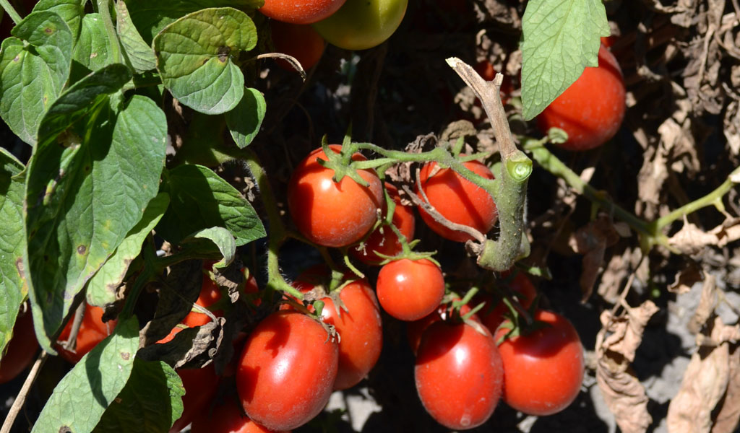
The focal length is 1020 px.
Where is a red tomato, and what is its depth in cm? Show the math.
Position in the image: (353, 329)
Opposite edges: (325, 268), (363, 377)
Size in pixels = √((363 - 325)² + (377 - 268)²) = 115 px
Real size ≈ 6.0 cm
Depth = focal length · real size / size in pixels = 1020 · 6.0 / 115 = 53.2 cm
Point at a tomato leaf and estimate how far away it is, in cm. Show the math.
Position in the image: (87, 195)
Opposite edges: (40, 342), (124, 67)
Size in pixels = √((124 - 40)² + (342 - 67)²) = 288 px
Real size ≈ 11.4 cm
Depth = focal length · real size / size in pixels = 1020 · 11.4 / 288 = 40.4 cm
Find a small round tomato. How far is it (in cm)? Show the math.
Position in the image: (286, 371)
Opposite edges: (270, 429), (303, 315)
Size in pixels = √((303 - 270)² + (429 - 315)²) = 119 px
Real size ≈ 5.7 cm
Depth = focal length · real size / size in pixels = 1020 · 5.7 / 119 = 48.9 cm
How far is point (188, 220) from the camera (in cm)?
45.9
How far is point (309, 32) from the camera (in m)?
0.51
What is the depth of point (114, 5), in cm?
43.1
